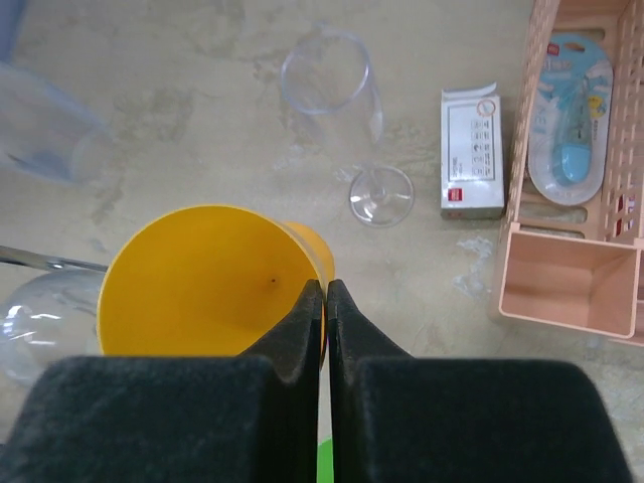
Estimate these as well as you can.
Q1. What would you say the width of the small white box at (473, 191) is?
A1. 2.1 in.

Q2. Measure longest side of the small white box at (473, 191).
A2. 5.0 in.

